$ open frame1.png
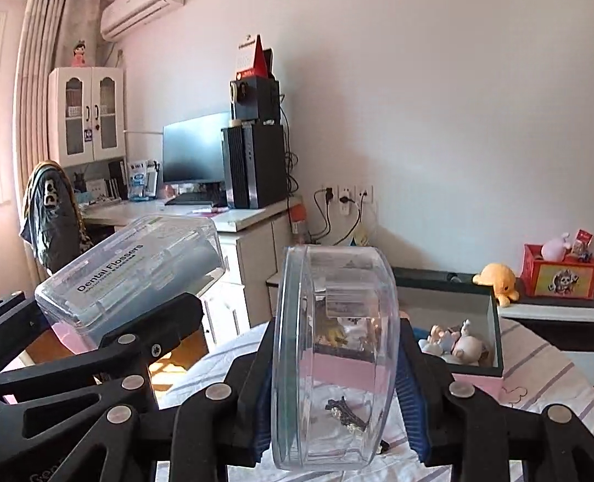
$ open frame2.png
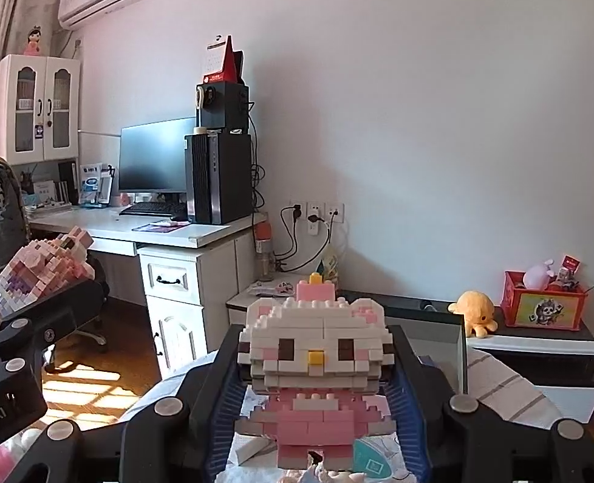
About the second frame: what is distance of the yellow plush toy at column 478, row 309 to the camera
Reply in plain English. The estimated depth of the yellow plush toy at column 478, row 309 from the camera is 119.7 centimetres.
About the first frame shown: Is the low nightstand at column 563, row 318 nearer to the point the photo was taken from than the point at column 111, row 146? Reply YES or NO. YES
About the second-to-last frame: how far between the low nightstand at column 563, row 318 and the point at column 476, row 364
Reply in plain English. In the real scene, the low nightstand at column 563, row 318 and the point at column 476, row 364 are separated by 92.2 centimetres, point to point.
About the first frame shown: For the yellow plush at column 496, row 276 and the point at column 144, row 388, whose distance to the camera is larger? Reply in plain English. As for the yellow plush at column 496, row 276 and the point at column 144, row 388, the farther away is the yellow plush at column 496, row 276.
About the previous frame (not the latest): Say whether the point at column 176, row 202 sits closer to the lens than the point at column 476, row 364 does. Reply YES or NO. NO
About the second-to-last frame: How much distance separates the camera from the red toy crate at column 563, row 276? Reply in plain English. The camera is separated from the red toy crate at column 563, row 276 by 103.2 centimetres.
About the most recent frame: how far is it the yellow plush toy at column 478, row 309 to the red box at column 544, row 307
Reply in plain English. As the crow flies, the yellow plush toy at column 478, row 309 to the red box at column 544, row 307 is 29.1 centimetres.
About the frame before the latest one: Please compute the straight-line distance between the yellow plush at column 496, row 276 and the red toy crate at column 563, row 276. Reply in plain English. The direct distance between the yellow plush at column 496, row 276 and the red toy crate at column 563, row 276 works out to 31.1 centimetres.
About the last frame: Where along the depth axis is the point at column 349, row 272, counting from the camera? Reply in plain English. The point at column 349, row 272 sits 165.9 centimetres from the camera.
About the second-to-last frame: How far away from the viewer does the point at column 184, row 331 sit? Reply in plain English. In camera coordinates, the point at column 184, row 331 has a depth of 13.5 centimetres.
